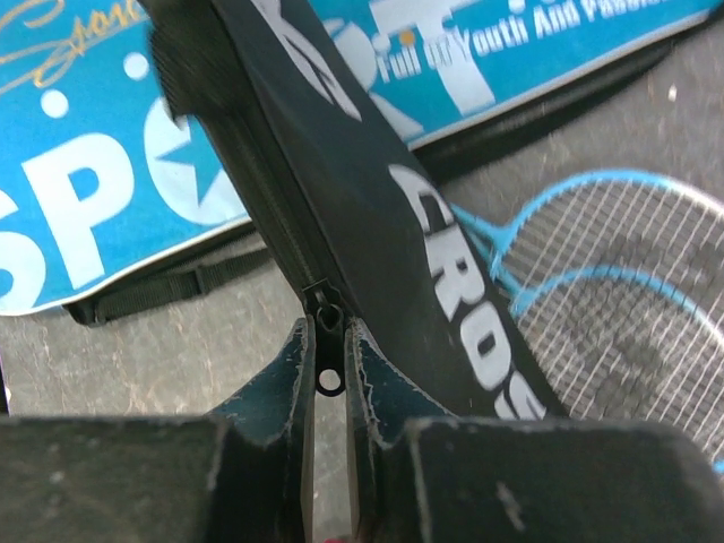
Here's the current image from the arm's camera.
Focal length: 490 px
Of point (554, 462) and point (629, 163), the one with the larger depth is point (629, 163).
From the viewpoint of this photo, point (158, 408) is 14.2 inches away.
In terms of distance to the camera, between point (330, 518) and point (484, 330) the larger belongs to point (484, 330).
The nearer to the camera, of point (593, 402) and point (261, 165), is point (261, 165).
Going straight from point (484, 330) to point (629, 163) covers 8.6 inches.
